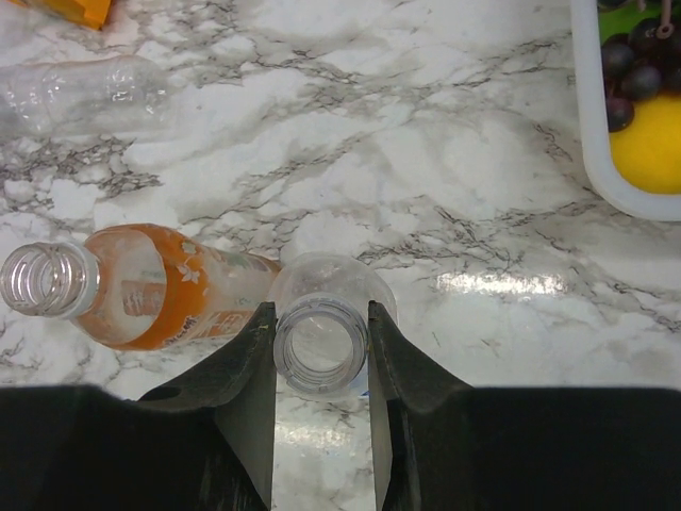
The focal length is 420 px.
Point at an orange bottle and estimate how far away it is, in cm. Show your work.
Position in the image: (140, 286)
Endpoints: (115, 348), (153, 224)
Size in the image = √((153 - 115)² + (348 - 224)²) = 130 px
Actual size ≈ 6.0 cm
Depth = focal length · actual size / size in the image = 420 · 6.0 / 130 = 19.4 cm
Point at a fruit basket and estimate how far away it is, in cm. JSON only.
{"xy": [628, 39], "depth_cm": 24.8}
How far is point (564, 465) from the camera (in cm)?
3.0
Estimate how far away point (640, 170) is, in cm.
25.7
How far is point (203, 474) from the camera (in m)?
0.064
